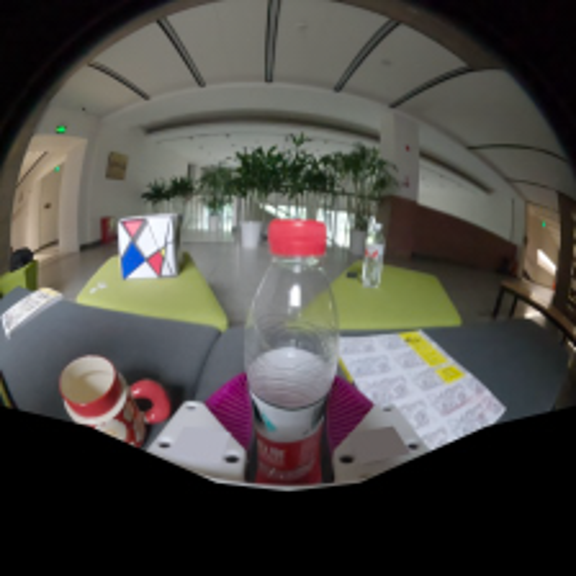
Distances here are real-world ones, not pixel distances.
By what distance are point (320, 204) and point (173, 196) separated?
149.88 inches

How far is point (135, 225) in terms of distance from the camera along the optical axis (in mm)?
591

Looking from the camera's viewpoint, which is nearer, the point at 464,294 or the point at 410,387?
the point at 410,387

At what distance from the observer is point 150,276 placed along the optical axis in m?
0.666

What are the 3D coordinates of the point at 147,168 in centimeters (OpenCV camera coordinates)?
(-401.2, -339.3, 478.0)

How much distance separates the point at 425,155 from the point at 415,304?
6150 millimetres

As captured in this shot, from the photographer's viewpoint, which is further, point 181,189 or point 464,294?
point 181,189

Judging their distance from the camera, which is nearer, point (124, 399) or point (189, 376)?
point (124, 399)

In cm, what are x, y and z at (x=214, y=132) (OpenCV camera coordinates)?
(-199.7, -419.7, 477.4)

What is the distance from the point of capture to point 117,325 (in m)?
0.391

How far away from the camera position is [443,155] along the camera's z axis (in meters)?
3.966

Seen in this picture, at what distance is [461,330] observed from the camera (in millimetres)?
499

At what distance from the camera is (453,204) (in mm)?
5574

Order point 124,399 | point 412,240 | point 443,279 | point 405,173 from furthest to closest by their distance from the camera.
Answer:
point 412,240 → point 405,173 → point 443,279 → point 124,399

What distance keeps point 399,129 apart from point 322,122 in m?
1.887

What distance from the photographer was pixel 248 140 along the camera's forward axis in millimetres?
5424

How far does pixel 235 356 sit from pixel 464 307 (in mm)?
2527

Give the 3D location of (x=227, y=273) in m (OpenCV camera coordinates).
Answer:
(-0.646, -0.143, 2.335)

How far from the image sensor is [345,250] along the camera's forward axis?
4401 millimetres

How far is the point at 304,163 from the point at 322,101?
1.679 meters

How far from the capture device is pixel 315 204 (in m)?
4.908

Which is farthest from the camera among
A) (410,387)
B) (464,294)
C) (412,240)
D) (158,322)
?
(412,240)

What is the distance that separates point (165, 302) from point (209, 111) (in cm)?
527.0
